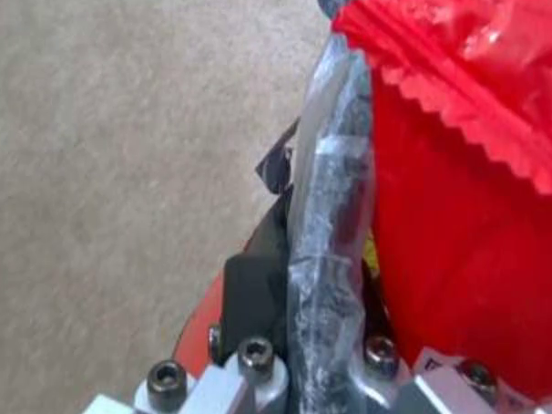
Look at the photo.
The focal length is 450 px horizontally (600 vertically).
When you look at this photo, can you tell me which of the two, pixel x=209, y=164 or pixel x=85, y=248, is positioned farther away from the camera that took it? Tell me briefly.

Pixel x=209, y=164, I'd say.

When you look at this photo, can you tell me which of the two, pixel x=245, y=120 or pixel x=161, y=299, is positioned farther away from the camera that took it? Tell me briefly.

Pixel x=245, y=120, I'd say.

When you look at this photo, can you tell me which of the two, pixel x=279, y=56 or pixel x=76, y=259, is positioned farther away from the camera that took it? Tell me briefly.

Pixel x=279, y=56, I'd say.

